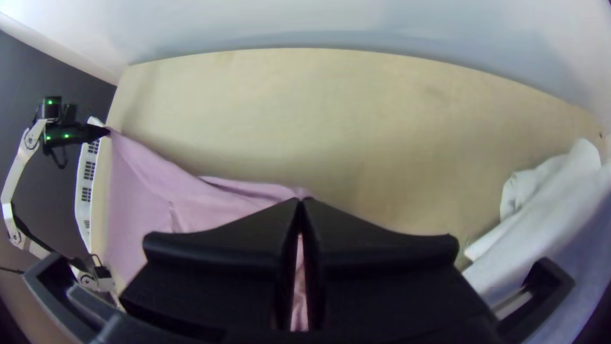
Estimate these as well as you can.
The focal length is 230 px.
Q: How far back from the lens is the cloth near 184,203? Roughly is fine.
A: approx. 30 centimeters
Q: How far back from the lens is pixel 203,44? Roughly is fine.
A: approx. 39 centimeters
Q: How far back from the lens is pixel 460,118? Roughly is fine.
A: approx. 18 centimeters
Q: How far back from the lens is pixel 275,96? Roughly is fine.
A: approx. 26 centimeters
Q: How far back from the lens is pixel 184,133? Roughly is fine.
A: approx. 32 centimeters
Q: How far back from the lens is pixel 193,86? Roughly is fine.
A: approx. 33 centimeters
